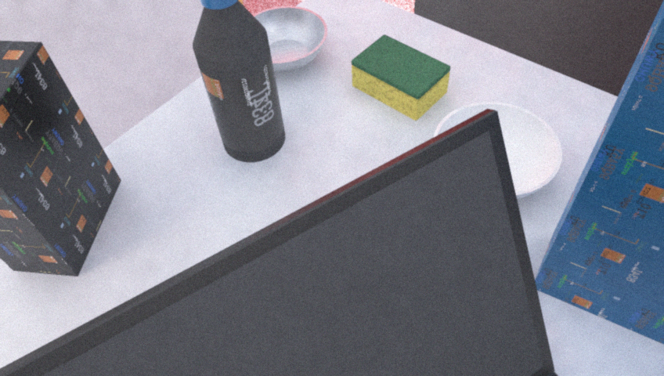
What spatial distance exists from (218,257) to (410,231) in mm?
105

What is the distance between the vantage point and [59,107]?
0.425 metres

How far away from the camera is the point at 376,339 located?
1.012ft

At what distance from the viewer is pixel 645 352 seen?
0.400 metres

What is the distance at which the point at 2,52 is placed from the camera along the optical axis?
393mm

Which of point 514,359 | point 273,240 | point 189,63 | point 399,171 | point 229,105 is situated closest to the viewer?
point 273,240

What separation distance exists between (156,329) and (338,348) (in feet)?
0.323

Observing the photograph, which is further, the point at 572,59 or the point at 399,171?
the point at 572,59

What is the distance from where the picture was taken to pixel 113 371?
248 mm

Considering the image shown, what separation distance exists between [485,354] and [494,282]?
0.162ft

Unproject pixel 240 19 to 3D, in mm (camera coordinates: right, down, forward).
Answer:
(-71, -130, 429)

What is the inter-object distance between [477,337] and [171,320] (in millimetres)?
188

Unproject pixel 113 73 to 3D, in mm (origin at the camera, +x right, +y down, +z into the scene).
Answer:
(-321, -169, 816)

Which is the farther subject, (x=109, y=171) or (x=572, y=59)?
(x=572, y=59)

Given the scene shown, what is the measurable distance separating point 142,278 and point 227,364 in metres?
0.217

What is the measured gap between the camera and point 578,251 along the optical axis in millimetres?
375

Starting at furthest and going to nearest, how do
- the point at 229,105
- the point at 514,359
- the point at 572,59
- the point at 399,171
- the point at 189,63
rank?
the point at 189,63, the point at 572,59, the point at 229,105, the point at 514,359, the point at 399,171

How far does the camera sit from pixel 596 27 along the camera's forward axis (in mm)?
765

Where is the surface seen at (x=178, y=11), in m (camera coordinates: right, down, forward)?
(-0.236, -0.273, 0.855)

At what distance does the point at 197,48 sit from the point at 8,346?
0.906ft

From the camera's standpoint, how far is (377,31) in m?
0.643

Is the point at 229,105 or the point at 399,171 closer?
the point at 399,171

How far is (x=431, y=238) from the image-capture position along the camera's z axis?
1.009 feet
